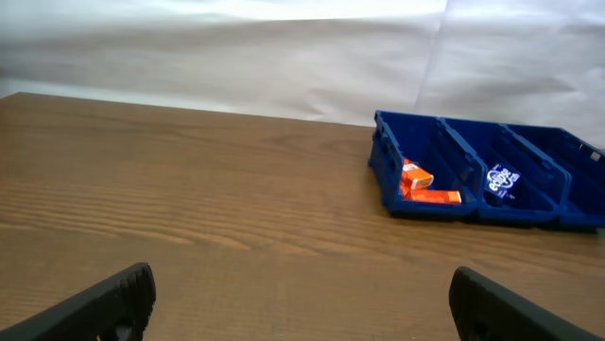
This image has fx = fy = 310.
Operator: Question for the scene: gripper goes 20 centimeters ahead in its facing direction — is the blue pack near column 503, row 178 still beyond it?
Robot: Yes
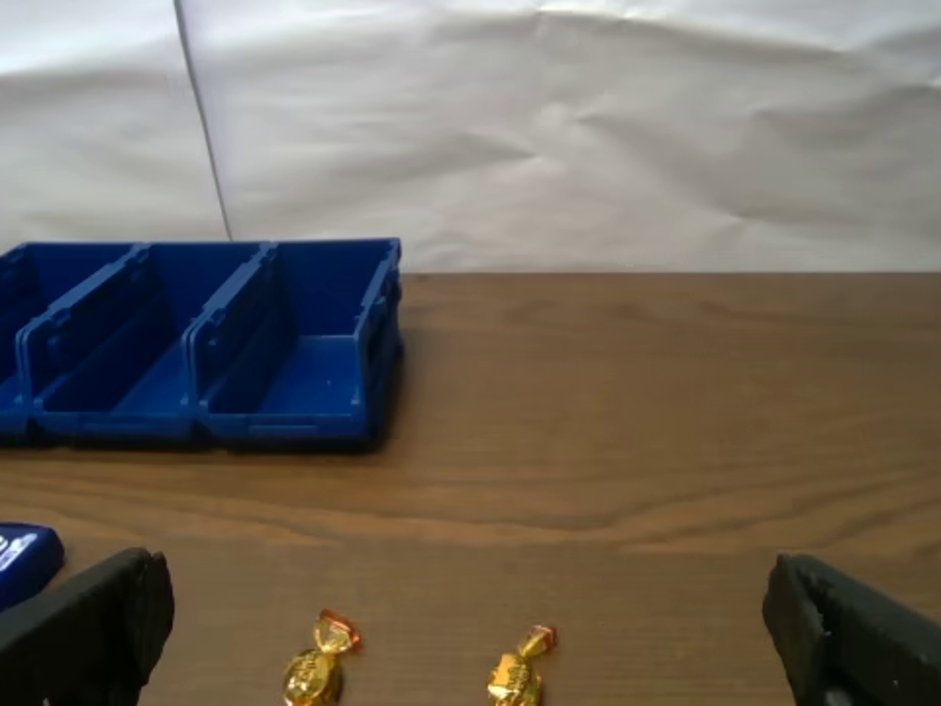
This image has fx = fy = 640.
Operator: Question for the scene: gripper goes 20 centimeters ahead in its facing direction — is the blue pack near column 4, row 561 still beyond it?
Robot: No
